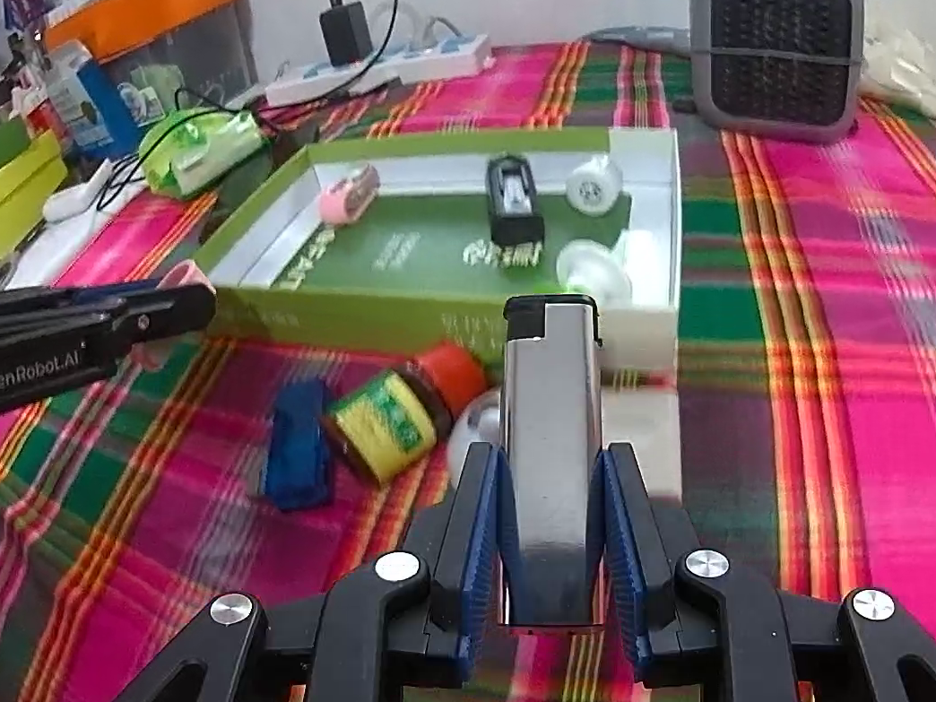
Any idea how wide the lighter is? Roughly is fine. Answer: Approximately 2 centimeters
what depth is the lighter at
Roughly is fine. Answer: Approximately 12 centimeters
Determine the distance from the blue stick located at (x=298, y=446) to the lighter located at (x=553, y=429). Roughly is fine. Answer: Approximately 11 centimeters
